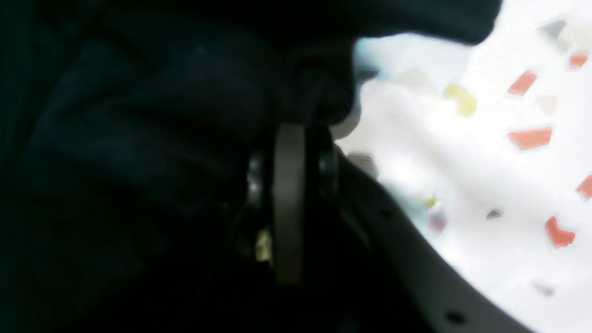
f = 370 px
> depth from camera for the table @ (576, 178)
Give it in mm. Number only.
122
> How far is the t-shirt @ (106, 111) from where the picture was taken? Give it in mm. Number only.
116
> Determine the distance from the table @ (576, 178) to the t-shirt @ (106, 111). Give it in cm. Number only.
15
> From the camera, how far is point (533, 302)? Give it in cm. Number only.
13
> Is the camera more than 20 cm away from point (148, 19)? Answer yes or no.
no
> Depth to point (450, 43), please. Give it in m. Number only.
0.12
